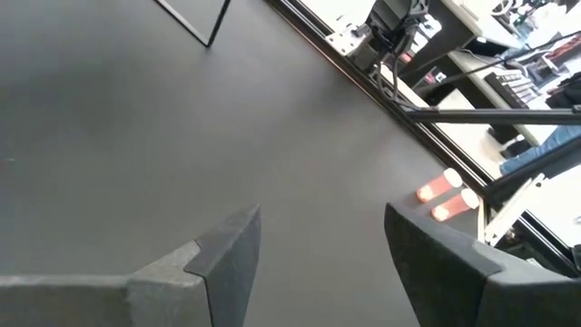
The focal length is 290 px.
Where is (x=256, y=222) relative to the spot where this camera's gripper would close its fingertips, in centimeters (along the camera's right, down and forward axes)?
(-2.2, -0.1, -1.3)

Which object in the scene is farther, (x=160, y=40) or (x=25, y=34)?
(x=160, y=40)

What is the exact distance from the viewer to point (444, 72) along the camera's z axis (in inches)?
35.19

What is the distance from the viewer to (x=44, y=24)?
285 millimetres

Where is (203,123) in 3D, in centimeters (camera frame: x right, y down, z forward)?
(-9.7, -4.6, 31.9)

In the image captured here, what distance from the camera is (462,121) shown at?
517mm

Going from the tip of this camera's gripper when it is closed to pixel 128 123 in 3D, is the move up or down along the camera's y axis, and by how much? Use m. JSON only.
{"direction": "up", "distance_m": 0.060}

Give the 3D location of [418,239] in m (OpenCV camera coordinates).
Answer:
(0.034, 0.020, 0.080)

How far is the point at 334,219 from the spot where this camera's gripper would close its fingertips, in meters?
0.238

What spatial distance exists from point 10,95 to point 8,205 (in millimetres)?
98

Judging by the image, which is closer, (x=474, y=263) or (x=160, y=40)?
(x=474, y=263)

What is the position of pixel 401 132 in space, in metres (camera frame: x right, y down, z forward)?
(0.203, -0.063, 0.547)

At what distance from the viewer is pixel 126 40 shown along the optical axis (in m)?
0.327

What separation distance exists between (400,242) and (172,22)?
1.343 ft

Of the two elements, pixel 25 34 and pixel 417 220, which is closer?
pixel 417 220

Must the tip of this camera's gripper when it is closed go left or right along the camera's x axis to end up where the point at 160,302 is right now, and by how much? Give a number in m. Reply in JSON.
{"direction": "left", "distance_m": 0.030}

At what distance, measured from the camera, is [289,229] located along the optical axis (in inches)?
11.87

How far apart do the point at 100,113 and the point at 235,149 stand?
13.0cm

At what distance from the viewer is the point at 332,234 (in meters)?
0.327

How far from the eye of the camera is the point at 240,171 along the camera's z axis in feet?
1.017

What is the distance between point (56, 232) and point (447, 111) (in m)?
0.567

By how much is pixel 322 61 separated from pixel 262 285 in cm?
41.9

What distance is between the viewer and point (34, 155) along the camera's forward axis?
0.719 feet

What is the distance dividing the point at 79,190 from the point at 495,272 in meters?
0.261

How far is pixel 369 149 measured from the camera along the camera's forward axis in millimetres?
458

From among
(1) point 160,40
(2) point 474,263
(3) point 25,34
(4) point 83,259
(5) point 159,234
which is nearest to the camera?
(2) point 474,263

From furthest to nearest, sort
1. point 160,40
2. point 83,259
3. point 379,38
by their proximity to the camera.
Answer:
point 379,38 → point 160,40 → point 83,259
